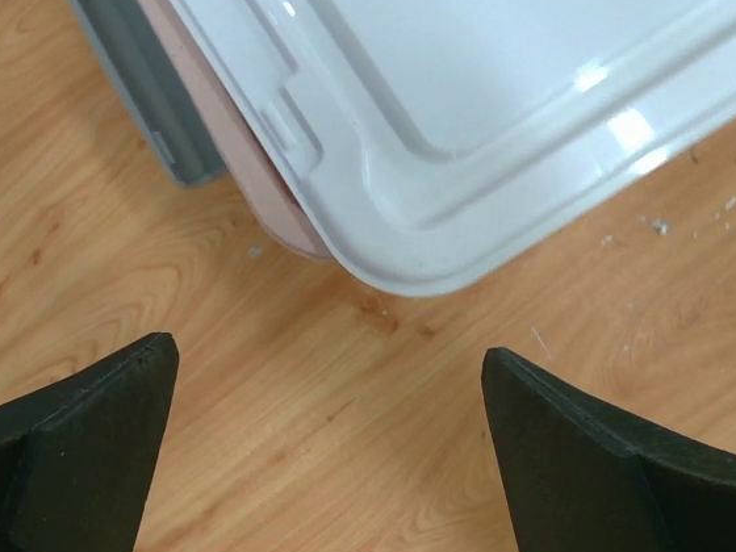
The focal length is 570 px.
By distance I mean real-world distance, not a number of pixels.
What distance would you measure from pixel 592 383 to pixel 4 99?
0.391 metres

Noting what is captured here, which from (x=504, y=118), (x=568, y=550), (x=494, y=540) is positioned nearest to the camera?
(x=568, y=550)

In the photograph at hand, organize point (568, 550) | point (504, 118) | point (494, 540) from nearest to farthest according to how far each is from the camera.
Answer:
point (568, 550), point (504, 118), point (494, 540)

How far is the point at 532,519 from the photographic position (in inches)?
4.48

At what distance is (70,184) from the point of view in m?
0.333

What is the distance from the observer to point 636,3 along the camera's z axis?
17.5 cm

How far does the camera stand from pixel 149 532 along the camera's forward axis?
13.08 inches

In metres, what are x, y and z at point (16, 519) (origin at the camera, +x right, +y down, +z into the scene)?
(-0.048, 0.033, 0.072)

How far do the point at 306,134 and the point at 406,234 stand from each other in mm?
42

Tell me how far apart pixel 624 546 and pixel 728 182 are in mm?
317

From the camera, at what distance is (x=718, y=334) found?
33.3 cm

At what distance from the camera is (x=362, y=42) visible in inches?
6.50

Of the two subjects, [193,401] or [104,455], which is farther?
[193,401]

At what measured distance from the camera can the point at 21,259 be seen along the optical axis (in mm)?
333

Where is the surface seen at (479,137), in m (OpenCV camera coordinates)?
(0.031, -0.039, 0.164)

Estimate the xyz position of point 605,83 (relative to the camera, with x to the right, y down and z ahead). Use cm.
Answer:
(6.6, -5.3, 16.2)

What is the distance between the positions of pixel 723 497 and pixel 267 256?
0.291 meters

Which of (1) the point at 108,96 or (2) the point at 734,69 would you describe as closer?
(2) the point at 734,69

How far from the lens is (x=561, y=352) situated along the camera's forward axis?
333 mm

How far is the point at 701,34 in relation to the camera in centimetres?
16.2

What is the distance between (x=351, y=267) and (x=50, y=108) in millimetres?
267

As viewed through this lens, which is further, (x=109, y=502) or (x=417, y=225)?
(x=417, y=225)

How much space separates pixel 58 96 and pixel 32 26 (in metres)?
0.047
